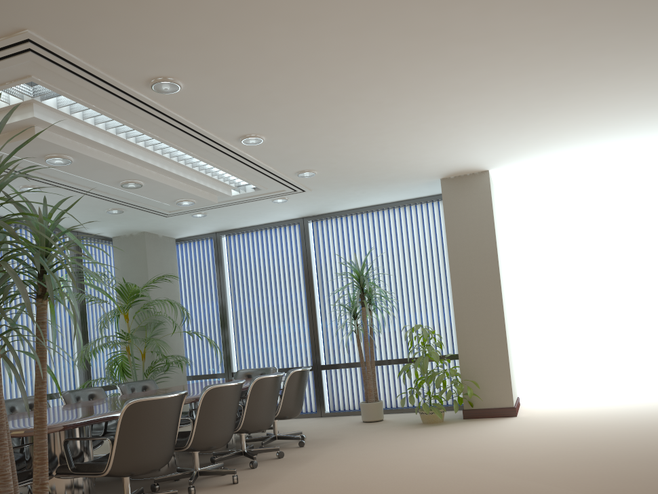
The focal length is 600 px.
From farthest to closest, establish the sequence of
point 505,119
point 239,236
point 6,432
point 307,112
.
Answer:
1. point 239,236
2. point 505,119
3. point 307,112
4. point 6,432

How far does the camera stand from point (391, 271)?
8.79 m

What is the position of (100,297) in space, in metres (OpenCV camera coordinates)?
(-3.47, 0.77, 9.12)

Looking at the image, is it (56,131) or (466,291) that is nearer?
(56,131)

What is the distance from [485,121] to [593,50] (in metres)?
1.37

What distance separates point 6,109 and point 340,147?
294 centimetres

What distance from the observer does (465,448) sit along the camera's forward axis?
5.43 metres

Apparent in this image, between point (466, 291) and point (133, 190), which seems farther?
point (466, 291)

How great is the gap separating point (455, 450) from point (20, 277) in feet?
19.3

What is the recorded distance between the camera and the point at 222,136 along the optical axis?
5.55 metres

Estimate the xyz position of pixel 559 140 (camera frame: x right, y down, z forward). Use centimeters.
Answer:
(249, -114, 660)

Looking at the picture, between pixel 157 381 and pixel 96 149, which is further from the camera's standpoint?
pixel 157 381

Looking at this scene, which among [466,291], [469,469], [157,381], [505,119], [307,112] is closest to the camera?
[469,469]

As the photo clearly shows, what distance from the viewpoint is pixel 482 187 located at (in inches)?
296

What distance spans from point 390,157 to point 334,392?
154 inches

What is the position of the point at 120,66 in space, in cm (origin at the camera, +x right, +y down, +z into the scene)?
(-137, -118, 411)

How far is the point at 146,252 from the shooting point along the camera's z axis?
913cm

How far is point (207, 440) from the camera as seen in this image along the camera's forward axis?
4.72 meters

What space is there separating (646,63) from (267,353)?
647 cm

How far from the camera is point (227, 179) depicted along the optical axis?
6966mm

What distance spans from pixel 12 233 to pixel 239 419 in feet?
14.9

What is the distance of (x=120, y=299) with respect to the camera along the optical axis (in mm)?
8323

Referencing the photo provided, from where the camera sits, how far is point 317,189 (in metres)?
7.69
